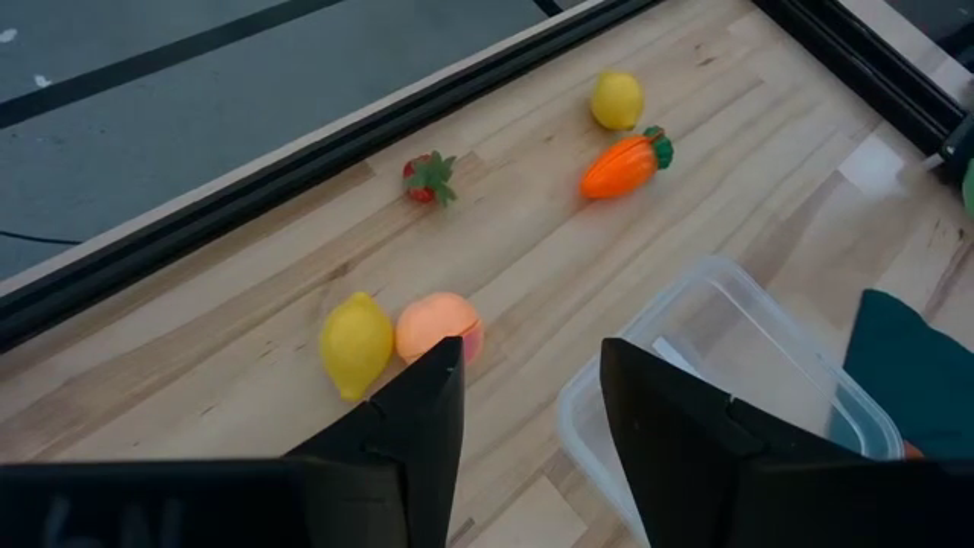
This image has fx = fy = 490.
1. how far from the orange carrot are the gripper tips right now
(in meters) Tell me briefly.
Distance is 0.308 metres.
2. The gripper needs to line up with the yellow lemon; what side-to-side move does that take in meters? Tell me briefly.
Best guess: 0.087 metres to the left.
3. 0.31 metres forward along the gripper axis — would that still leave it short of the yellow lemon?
no
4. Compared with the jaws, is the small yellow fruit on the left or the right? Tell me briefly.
Going by the photo, right.
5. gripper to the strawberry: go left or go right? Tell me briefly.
Going by the photo, left.
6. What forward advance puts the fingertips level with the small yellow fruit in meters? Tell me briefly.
Still 0.339 metres.
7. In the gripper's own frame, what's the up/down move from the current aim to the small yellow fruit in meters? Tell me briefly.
The small yellow fruit is 0.054 metres up.
